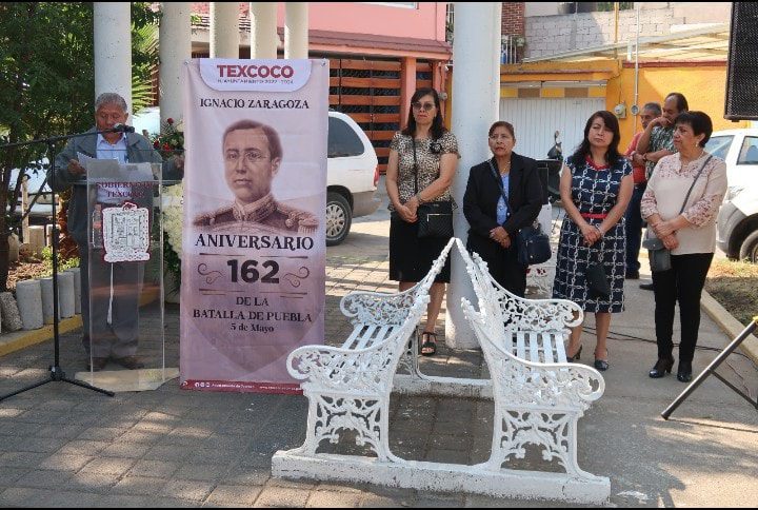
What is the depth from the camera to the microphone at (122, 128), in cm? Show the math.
Edge pixels: (108, 128), (134, 129)
Real size across the line of sight ≈ 17.4 cm
Size in pixels = √((134 − 108)² + (129 − 128)²) = 26 px
Focal length ≈ 920 px
Depth = focal length × real size / size in pixels = 920 × 17.4 / 26 = 615.7 cm
